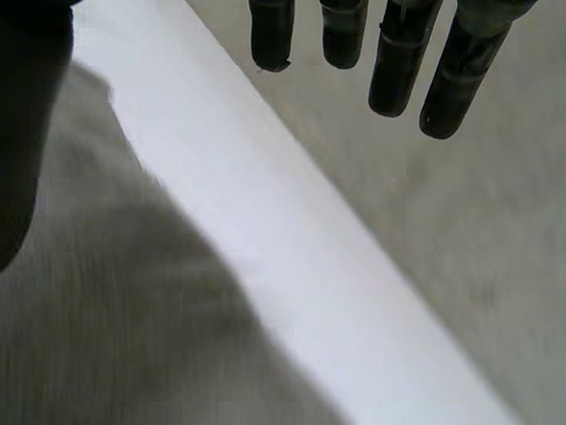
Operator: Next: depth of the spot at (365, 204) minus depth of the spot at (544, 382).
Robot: Approximately 112 millimeters.
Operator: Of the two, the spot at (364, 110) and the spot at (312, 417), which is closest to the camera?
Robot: The spot at (312, 417) is the nearer one.
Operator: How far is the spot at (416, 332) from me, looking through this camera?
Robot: Approximately 545 millimeters.
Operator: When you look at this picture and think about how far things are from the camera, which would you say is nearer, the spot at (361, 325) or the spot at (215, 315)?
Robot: It's the spot at (215, 315).
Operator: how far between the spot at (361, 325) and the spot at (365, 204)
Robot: About 258 millimeters.
